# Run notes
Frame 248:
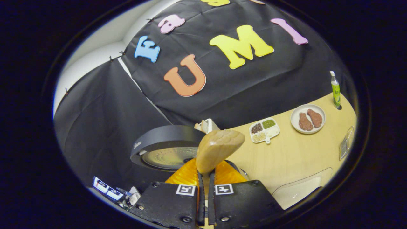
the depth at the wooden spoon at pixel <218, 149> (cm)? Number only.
7.5
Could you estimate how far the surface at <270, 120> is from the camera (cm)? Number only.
51.1
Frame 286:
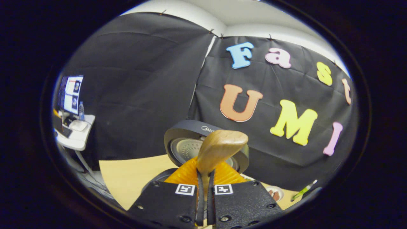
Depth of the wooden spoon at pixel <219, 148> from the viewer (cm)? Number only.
7.6
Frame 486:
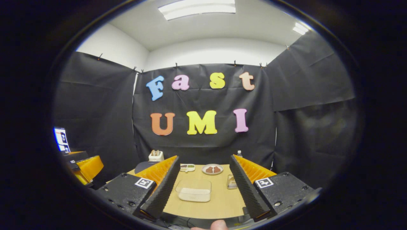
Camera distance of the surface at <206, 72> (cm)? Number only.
124.1
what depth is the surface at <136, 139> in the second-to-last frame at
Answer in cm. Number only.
71.4
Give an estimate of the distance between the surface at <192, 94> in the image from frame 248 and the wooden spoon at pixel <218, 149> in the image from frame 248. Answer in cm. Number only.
70.6
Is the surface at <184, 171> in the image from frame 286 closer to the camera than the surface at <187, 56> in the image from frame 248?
Yes.
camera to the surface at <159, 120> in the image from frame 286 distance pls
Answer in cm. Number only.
81.7
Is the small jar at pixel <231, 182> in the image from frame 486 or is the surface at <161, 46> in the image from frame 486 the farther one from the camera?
surface at <161, 46> in the image from frame 486
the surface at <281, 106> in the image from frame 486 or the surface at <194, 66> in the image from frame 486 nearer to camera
surface at <281, 106> in the image from frame 486
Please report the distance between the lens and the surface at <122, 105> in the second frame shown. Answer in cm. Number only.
57.1
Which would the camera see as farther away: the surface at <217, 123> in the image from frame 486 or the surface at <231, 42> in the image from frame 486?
surface at <231, 42> in the image from frame 486
